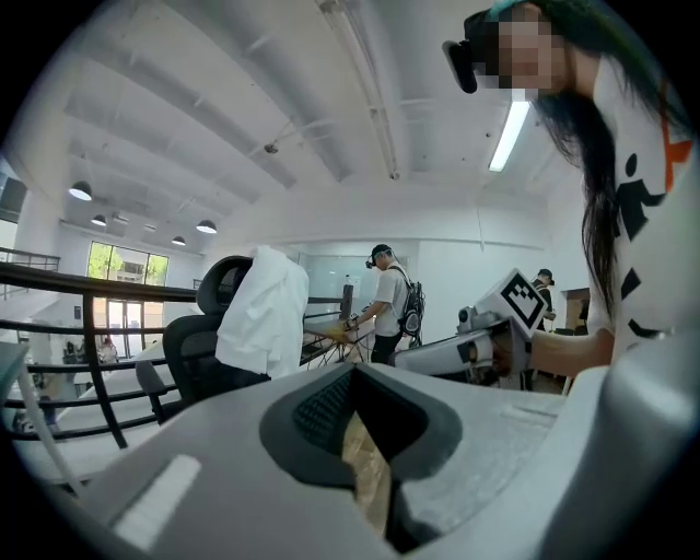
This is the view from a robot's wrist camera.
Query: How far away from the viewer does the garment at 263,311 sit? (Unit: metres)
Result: 0.32 m
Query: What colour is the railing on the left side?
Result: Black.
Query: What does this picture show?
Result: A fisheye view of a bright indoor space with a railing, an office chair, and people wearing head-mounted gear working near some equipment.
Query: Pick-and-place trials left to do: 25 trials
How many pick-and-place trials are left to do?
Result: There are 25 trials left to do.
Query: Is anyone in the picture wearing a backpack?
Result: Yes, someone is.
